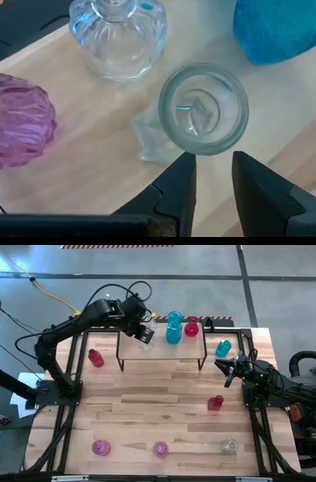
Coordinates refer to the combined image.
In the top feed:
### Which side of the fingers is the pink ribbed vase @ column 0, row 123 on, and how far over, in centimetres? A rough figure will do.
12 left

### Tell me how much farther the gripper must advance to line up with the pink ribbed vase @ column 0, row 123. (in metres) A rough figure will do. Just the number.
0.04

